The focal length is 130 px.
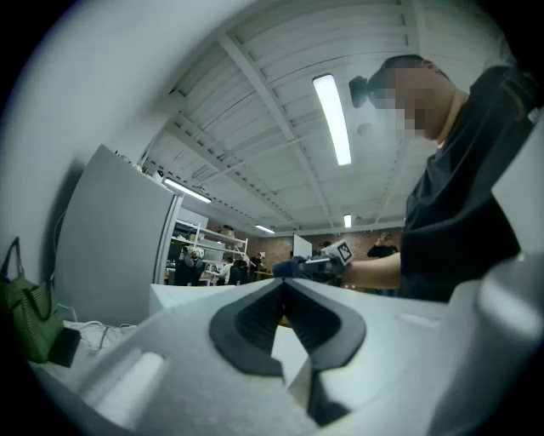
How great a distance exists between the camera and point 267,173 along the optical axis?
250.0 cm

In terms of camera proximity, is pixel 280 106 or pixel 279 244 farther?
pixel 279 244

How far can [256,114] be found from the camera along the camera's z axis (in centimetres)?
138.0

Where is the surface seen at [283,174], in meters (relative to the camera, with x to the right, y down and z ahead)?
(0.147, -0.845, 2.481)

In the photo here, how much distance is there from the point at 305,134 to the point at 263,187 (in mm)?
1627

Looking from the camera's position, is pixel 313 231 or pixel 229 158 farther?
pixel 313 231

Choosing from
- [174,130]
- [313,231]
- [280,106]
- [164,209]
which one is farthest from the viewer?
[313,231]

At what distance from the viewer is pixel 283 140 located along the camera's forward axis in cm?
175.2

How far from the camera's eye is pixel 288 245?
14.982ft

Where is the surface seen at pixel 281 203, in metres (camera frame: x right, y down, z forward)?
(0.165, -0.392, 3.681)

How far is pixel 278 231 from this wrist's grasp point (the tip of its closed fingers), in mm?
4737

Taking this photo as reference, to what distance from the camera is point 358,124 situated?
1.316m

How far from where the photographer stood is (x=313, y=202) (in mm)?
3453

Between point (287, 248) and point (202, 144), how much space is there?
3953mm

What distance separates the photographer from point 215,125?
1513 millimetres

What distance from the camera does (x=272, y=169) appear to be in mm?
2362

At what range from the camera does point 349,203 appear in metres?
3.359

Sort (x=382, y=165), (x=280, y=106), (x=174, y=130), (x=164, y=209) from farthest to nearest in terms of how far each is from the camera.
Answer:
(x=382, y=165)
(x=174, y=130)
(x=280, y=106)
(x=164, y=209)

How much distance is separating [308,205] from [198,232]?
10.056 ft

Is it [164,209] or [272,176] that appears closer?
[164,209]

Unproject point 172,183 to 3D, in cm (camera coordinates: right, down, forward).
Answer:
(-209.3, -66.9, 214.3)

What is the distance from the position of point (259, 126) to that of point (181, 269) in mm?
2320

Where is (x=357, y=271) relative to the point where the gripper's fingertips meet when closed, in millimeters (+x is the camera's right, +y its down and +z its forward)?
(252, 121, 244)

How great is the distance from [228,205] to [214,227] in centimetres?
108.3

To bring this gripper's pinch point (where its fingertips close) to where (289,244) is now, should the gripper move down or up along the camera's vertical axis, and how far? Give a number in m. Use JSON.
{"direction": "down", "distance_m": 0.963}

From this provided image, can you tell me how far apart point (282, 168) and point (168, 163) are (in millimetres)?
2453

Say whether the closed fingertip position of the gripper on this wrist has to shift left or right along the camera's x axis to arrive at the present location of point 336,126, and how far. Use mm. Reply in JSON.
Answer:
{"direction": "right", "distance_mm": 595}
